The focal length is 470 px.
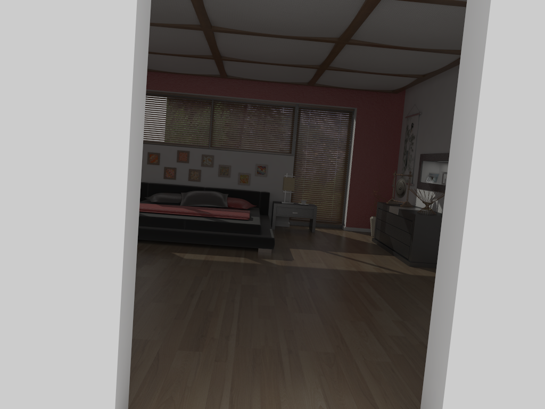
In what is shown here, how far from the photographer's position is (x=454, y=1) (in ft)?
11.4

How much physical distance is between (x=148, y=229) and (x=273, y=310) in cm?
256

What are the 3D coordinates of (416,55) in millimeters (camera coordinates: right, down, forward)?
(1574, -1621, 5142)

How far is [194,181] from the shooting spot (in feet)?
25.9

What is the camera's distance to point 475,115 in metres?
1.67

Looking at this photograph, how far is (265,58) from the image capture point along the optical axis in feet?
19.0

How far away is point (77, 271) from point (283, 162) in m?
6.41

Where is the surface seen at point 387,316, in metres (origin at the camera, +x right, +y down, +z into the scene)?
(0.86, 0.84, 3.52)

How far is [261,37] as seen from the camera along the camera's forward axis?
4943mm

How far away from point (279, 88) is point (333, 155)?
149cm

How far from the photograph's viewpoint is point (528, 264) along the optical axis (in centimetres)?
172

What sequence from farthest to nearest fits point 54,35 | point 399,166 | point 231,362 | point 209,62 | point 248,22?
1. point 399,166
2. point 209,62
3. point 248,22
4. point 231,362
5. point 54,35

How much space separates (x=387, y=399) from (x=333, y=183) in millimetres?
6253

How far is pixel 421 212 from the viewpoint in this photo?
586 cm

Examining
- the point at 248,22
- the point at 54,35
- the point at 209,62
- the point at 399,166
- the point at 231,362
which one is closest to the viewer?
the point at 54,35

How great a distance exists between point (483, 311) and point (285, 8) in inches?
118

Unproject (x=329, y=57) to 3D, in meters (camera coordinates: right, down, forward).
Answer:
(0.68, -1.75, 5.62)

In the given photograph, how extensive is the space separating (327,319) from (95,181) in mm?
2167

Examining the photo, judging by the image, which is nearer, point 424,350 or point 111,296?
point 111,296

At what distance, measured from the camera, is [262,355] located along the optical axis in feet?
8.63

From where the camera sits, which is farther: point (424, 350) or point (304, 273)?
point (304, 273)

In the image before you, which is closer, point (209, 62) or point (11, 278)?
point (11, 278)

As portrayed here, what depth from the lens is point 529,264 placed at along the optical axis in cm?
172
